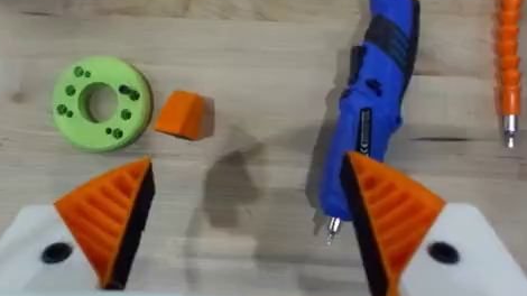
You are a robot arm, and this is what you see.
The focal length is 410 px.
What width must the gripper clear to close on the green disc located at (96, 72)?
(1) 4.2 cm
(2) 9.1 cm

2

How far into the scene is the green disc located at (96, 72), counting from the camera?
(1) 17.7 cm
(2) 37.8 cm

2

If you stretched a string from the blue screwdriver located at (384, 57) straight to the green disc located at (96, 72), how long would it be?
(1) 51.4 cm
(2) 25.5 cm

2

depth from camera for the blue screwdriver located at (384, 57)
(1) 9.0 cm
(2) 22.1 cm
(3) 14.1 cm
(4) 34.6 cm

4

